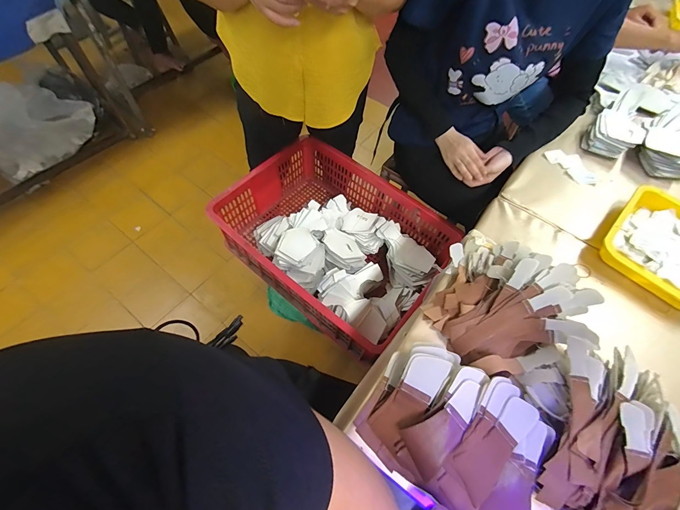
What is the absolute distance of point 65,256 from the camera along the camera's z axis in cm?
132.6

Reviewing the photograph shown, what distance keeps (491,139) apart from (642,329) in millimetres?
564

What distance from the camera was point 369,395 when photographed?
468 mm

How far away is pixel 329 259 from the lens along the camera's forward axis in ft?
2.932

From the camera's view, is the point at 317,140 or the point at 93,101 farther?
the point at 93,101

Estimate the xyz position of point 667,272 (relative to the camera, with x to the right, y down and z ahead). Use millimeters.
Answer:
(601, 33, 570)

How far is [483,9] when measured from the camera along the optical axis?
1.931 feet

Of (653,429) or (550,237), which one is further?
(550,237)

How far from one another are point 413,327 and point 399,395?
11.8 centimetres

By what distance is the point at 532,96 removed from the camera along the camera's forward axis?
3.711 feet

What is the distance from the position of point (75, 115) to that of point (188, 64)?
74.1cm

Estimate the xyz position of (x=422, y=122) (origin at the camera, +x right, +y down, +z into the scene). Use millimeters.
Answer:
(226, -360, 844)

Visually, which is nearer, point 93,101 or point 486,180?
point 486,180

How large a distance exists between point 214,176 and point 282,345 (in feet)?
2.993

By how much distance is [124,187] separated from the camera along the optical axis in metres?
1.512

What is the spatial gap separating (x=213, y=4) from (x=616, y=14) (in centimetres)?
80.8

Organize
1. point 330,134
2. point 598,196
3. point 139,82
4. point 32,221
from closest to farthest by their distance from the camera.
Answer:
1. point 598,196
2. point 330,134
3. point 32,221
4. point 139,82

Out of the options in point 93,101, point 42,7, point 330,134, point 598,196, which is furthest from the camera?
point 93,101

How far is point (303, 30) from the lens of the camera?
1.931 ft

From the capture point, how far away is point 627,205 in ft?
2.121

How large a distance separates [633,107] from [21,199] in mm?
2296

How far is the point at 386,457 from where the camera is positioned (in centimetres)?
42.4

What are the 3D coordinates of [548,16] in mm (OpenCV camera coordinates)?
(416, -478, 621)
